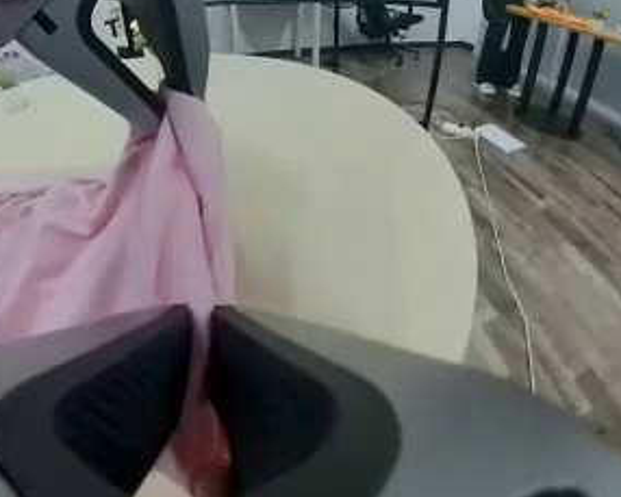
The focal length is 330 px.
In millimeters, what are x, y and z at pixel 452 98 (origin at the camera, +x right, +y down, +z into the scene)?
(1162, -1082, 2398)

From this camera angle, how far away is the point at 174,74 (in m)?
0.15

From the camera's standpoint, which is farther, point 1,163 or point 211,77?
point 211,77

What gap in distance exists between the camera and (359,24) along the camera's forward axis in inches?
110.66

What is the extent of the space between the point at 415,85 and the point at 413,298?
281.1cm

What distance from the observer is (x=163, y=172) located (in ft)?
0.47

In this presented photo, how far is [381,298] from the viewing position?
0.786 feet

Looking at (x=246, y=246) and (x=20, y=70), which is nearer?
(x=246, y=246)

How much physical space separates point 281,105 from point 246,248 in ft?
1.00

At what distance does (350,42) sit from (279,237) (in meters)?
3.56

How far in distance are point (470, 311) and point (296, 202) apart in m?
0.17

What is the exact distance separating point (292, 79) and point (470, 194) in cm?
131.9

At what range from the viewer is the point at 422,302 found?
0.24 metres

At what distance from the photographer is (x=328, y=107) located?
470 millimetres

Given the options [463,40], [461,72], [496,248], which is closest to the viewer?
[496,248]

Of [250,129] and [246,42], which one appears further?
[246,42]

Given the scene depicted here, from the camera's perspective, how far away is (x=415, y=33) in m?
3.17

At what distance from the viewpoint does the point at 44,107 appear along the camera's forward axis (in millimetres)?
436

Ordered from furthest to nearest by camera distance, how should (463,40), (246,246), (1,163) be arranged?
(463,40)
(1,163)
(246,246)

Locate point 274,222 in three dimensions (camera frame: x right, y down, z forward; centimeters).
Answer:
(-3.0, -2.2, 28.3)

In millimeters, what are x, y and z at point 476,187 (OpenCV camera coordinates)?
(845, -267, 1648)

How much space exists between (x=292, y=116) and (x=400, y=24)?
3124 mm

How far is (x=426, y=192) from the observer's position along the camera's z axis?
330 mm
